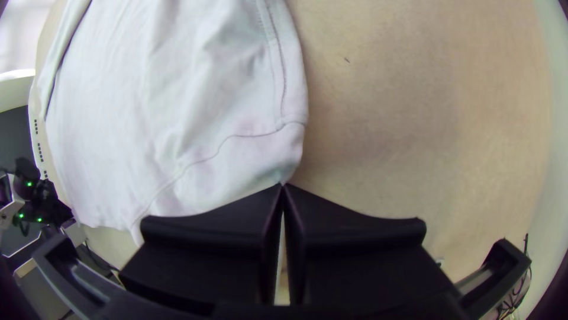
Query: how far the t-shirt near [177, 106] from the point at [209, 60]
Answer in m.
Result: 0.046 meters
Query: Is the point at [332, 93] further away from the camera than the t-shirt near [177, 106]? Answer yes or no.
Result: No
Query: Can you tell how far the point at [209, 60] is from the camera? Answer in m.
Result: 0.119 meters
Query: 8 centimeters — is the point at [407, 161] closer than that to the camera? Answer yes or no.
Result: No
